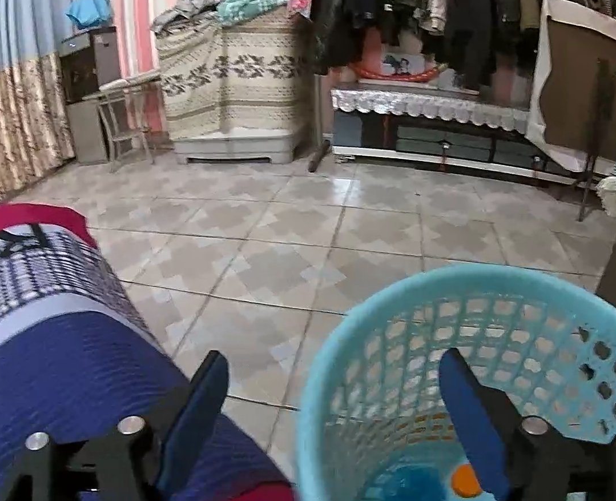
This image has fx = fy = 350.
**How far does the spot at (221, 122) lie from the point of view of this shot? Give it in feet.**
5.8 feet, roughly.

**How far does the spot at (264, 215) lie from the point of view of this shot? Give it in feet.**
4.5 feet, roughly.

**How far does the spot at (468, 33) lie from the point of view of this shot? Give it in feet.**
4.0 feet, roughly.

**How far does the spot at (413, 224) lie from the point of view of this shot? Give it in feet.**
4.2 feet, roughly.

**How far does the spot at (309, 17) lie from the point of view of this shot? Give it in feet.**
4.5 feet, roughly.

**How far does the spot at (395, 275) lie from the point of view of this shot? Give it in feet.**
3.4 feet, roughly.

